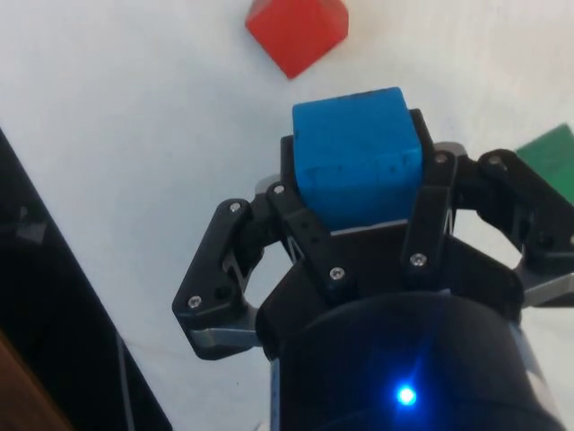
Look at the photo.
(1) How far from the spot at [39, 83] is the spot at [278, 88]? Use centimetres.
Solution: 20.2 cm
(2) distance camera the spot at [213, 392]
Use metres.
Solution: 0.725 m
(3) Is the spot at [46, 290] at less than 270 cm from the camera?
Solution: Yep
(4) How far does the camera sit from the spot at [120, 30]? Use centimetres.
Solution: 42.3 cm
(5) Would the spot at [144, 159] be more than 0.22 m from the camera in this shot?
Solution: Yep
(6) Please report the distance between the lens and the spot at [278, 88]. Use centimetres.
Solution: 43.8 cm
